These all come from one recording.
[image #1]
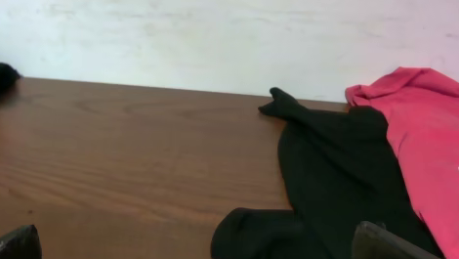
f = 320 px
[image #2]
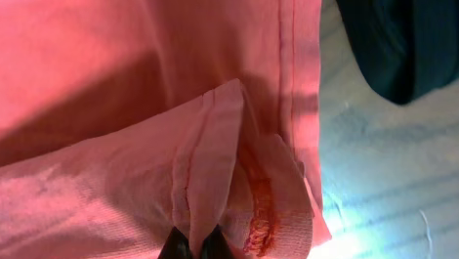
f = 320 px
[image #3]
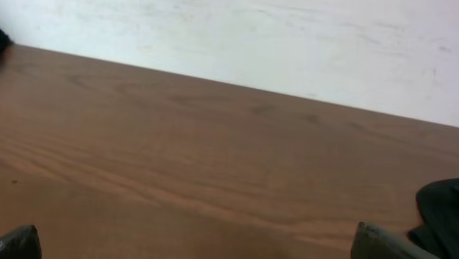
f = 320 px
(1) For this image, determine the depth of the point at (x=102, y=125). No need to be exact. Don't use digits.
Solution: forty-four centimetres
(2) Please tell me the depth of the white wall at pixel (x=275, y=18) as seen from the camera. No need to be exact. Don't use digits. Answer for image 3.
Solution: fifty-six centimetres
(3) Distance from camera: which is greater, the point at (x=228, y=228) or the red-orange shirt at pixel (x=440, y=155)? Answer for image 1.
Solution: the red-orange shirt at pixel (x=440, y=155)
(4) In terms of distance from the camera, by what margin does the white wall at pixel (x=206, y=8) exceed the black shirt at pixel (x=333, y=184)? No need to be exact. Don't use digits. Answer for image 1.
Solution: seventeen centimetres
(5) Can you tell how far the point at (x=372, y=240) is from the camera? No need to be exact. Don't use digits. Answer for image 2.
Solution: eighteen centimetres
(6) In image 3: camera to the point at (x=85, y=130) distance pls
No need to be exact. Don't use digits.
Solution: forty-two centimetres
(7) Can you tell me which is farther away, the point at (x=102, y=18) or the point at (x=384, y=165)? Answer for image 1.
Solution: the point at (x=102, y=18)
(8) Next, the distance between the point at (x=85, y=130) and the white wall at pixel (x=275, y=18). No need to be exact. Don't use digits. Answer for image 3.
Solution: thirty-six centimetres
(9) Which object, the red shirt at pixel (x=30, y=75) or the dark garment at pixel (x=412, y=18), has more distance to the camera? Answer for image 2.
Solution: the red shirt
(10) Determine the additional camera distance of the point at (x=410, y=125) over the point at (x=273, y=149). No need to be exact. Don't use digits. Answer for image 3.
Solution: thirteen centimetres
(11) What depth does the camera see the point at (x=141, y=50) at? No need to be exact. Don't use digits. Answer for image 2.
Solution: fifteen centimetres
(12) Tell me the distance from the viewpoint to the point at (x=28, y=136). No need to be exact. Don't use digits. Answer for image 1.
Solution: forty-five centimetres
